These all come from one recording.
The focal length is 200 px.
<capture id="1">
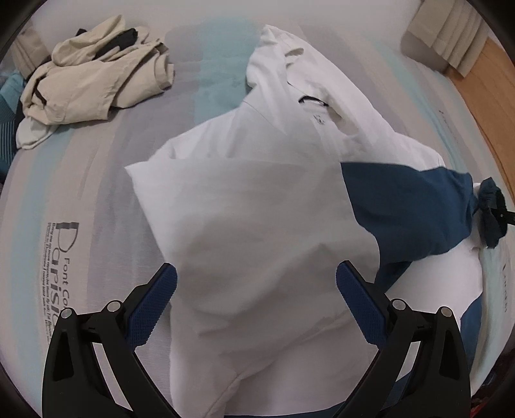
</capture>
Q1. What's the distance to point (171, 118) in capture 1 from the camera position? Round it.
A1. Approximately 0.27 m.

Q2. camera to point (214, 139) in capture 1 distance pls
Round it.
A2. Approximately 0.22 m.

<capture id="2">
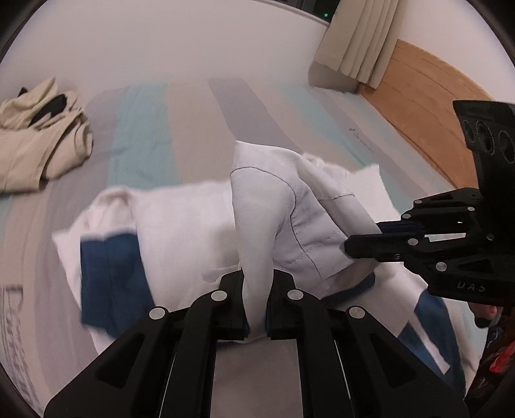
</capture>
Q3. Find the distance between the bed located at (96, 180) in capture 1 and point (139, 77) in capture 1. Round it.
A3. Approximately 0.20 m.

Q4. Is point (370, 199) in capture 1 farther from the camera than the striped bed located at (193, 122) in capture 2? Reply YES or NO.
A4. NO.

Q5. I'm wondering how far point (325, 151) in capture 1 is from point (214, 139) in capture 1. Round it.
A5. Approximately 0.14 m.

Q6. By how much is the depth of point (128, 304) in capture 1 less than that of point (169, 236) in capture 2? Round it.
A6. 0.15 m.

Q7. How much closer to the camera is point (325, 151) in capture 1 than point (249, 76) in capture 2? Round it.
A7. 0.46 m.

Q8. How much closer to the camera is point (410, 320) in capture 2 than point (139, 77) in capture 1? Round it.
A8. 0.08 m.

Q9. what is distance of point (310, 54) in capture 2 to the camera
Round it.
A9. Approximately 0.70 m.

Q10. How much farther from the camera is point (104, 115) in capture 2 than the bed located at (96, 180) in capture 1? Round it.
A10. 0.16 m.

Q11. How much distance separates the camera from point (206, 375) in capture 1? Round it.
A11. Approximately 0.12 m.

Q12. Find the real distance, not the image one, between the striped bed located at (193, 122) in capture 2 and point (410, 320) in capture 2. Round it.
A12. Approximately 0.56 m.

